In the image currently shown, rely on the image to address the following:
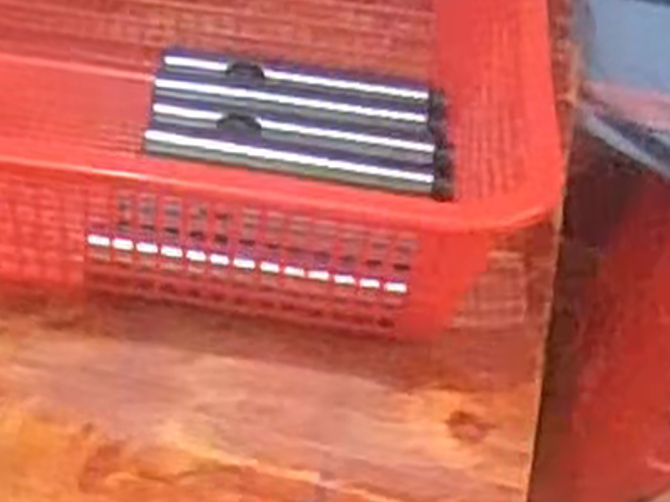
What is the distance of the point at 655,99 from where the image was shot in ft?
3.412

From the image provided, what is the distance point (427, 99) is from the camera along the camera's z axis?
0.701m

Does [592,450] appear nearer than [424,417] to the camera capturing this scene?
No

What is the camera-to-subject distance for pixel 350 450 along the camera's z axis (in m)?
0.527

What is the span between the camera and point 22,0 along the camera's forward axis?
0.703 m

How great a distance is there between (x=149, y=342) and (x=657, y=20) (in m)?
0.620

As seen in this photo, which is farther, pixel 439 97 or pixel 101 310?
pixel 439 97

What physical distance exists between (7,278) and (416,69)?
0.263 metres

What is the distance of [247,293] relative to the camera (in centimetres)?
57.1

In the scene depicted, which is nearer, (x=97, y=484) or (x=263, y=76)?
(x=97, y=484)

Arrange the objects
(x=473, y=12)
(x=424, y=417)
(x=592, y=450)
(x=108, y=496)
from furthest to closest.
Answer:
(x=592, y=450), (x=473, y=12), (x=424, y=417), (x=108, y=496)

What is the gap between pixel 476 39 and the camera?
70.5cm

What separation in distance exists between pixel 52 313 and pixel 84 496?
9.9 cm

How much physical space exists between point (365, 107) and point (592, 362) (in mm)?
590

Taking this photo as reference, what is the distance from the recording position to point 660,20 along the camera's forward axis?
1.042 meters

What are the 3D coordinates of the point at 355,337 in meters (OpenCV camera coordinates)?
(0.009, 0.037, 0.577)

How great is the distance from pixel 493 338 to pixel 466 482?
8.9cm

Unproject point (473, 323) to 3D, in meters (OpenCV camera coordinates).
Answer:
(0.061, 0.032, 0.601)

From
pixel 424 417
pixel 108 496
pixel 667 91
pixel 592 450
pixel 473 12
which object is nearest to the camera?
pixel 108 496

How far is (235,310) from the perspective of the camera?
1.869 feet

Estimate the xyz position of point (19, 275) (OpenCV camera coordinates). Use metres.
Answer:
(-0.135, 0.010, 0.563)

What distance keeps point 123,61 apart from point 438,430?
0.980 feet

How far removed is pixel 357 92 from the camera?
0.694 meters
